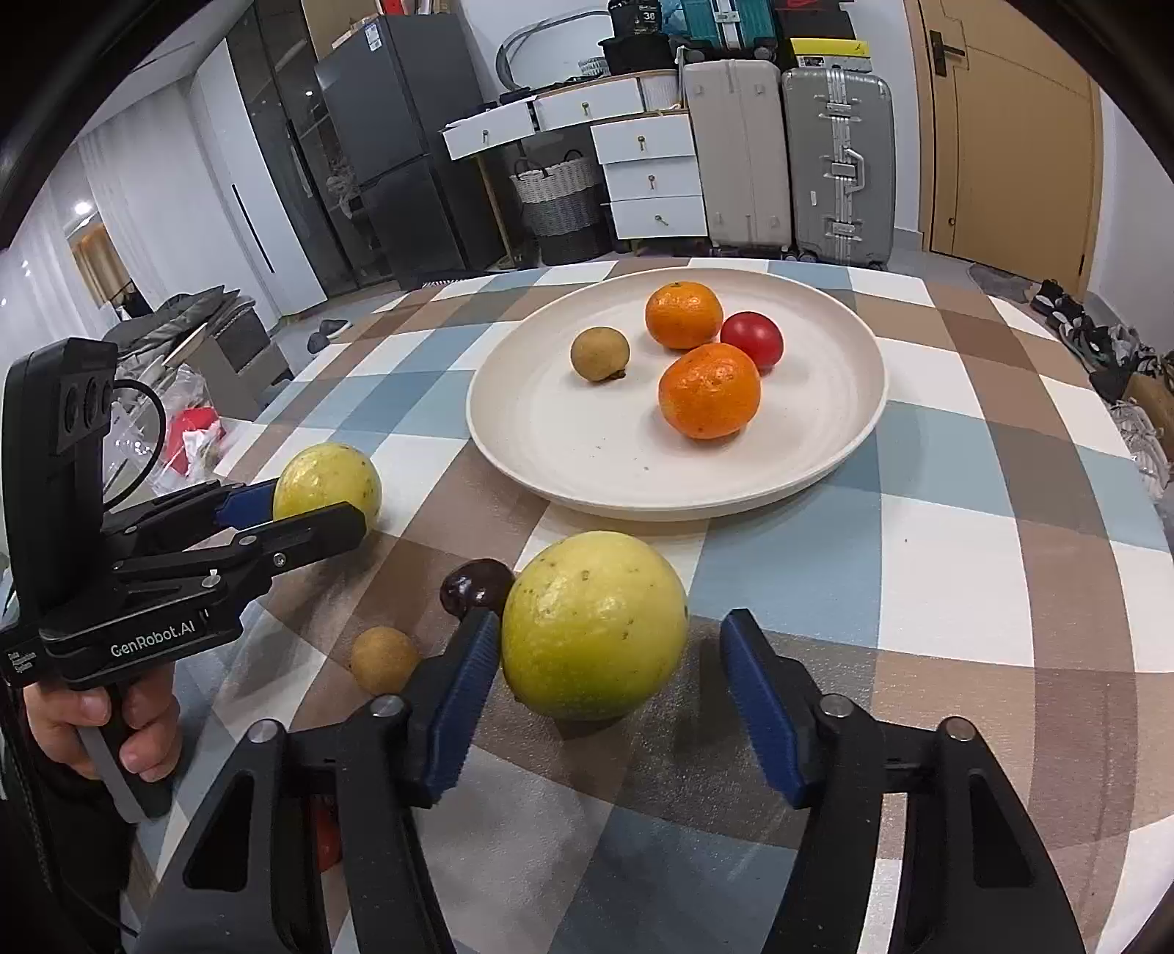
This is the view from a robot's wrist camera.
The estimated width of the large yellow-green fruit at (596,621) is 4.5 cm.
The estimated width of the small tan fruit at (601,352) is 2.9 cm.
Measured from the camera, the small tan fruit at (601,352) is 21.2 cm away.
